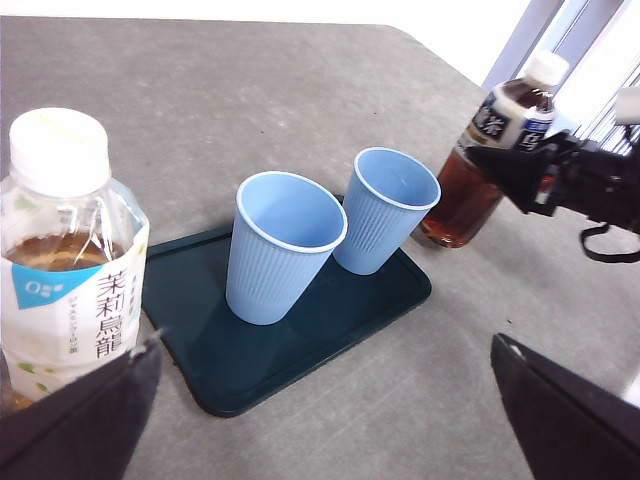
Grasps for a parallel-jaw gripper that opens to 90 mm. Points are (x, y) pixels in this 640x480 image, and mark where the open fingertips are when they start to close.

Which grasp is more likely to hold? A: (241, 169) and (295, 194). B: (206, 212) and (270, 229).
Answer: B

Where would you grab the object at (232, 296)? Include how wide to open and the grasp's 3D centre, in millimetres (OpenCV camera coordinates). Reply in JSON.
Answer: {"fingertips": [[218, 229], [332, 276]], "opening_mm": 90, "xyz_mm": [-38, 9, 332]}

